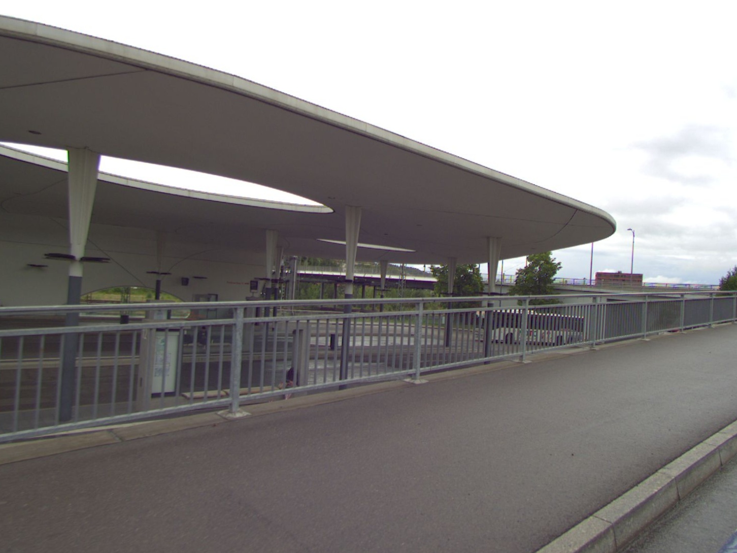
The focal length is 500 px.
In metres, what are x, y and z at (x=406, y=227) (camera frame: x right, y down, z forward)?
(1.81, -2.27, 24.50)

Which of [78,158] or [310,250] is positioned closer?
[78,158]

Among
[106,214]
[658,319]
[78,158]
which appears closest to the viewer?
[658,319]

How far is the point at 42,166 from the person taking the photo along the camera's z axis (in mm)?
18267

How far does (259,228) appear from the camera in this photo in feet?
94.8

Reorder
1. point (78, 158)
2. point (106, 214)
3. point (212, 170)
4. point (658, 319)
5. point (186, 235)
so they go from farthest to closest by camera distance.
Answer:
point (186, 235)
point (106, 214)
point (212, 170)
point (78, 158)
point (658, 319)

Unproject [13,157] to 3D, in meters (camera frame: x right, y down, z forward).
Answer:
(-12.37, -3.98, 17.11)

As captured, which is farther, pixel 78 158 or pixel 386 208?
pixel 386 208

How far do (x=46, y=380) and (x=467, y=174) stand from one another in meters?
15.9

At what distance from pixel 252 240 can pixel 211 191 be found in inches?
538

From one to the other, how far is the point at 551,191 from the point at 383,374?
433 inches

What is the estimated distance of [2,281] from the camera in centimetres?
3654

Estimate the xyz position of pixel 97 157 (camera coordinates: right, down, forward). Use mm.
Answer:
(-7106, -3015, 12966)

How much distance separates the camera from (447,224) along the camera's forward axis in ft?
73.6

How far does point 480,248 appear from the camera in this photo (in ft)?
105

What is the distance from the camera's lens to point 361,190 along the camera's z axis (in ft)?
53.4

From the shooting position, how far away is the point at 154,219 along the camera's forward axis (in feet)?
89.6

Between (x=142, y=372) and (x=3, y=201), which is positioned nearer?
(x=142, y=372)

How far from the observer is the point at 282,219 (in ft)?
86.6

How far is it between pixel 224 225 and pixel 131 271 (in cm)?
1883

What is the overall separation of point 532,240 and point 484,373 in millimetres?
7083

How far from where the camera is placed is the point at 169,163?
14.0 metres

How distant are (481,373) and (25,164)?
72.3 feet
